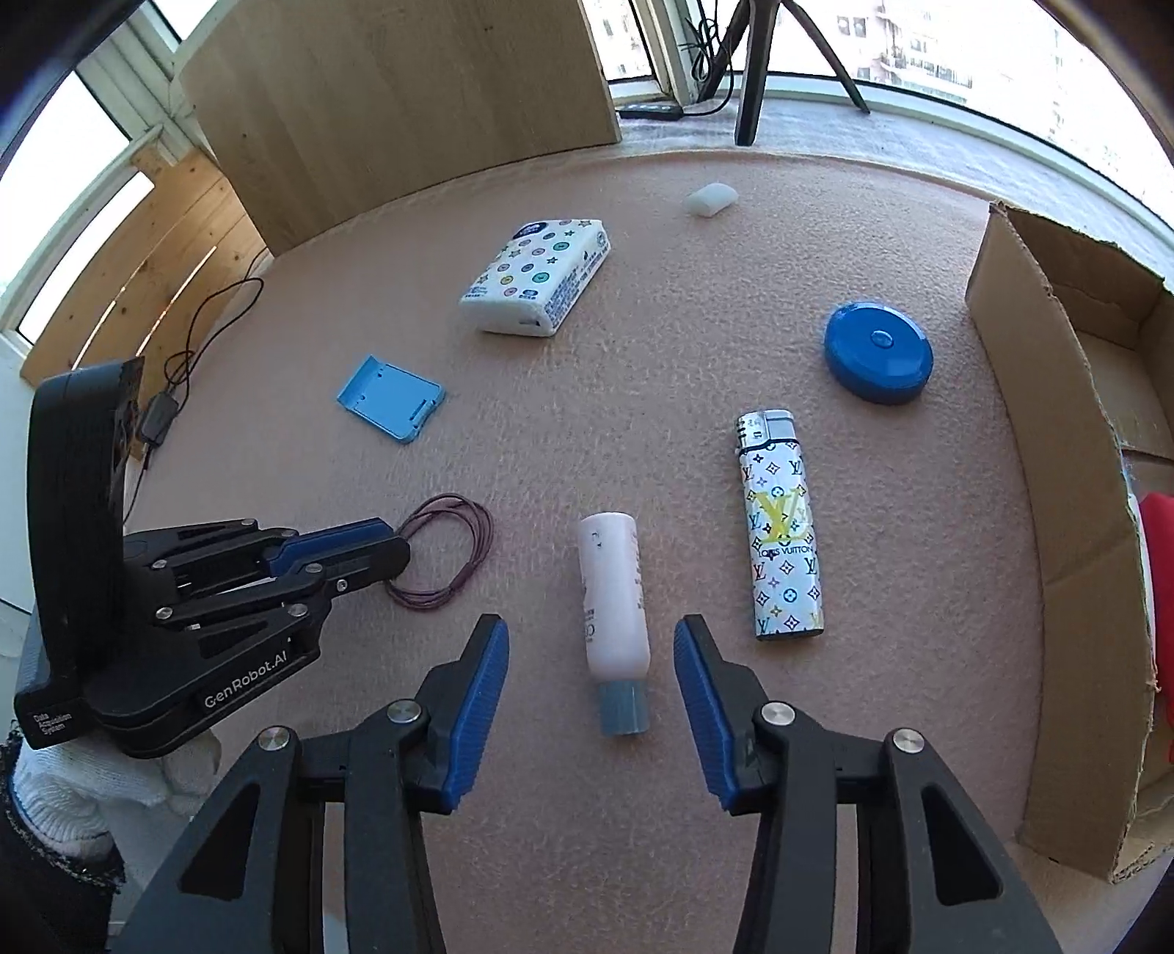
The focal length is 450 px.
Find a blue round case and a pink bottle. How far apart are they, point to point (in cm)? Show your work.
Blue round case: at (876, 353), depth ≈ 14.9 cm
Pink bottle: at (613, 595), depth ≈ 14.0 cm
Difference across the image ≈ 14.1 cm
Depth difference = 14.9 - 14.0 = 0.9 cm
Total distance = √(difference across the image² + depth difference²) = √(14.1² + 0.9²) = 14.1 cm
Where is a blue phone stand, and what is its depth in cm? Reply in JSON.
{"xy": [389, 401], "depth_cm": 23.1}
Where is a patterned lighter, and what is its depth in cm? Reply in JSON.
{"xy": [782, 539], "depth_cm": 13.8}
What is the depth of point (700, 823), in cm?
11.9
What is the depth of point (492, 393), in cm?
21.3
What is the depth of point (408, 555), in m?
0.188
